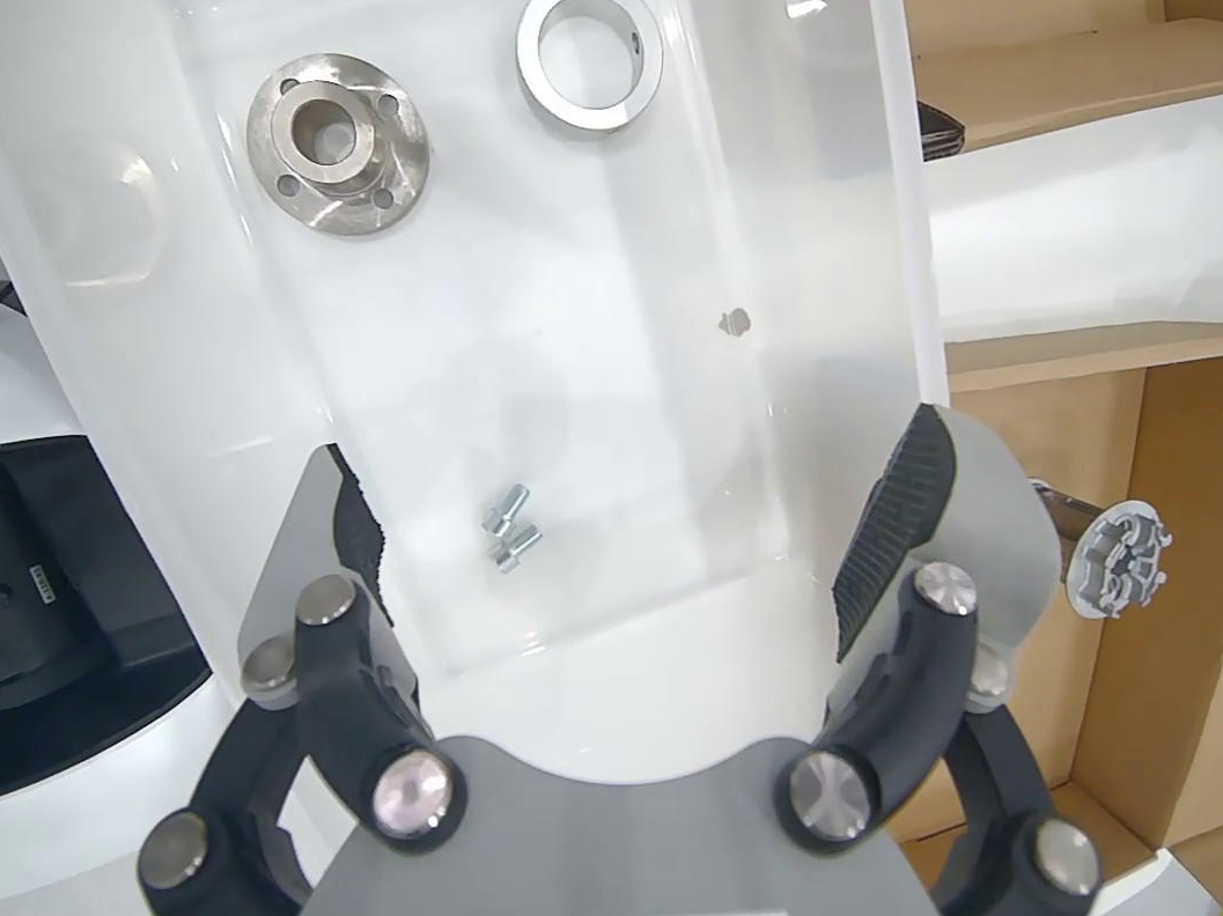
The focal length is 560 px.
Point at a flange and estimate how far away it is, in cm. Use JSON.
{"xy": [378, 185], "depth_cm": 19.2}
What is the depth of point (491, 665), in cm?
25.0
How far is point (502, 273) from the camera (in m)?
0.217
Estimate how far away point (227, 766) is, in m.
0.072
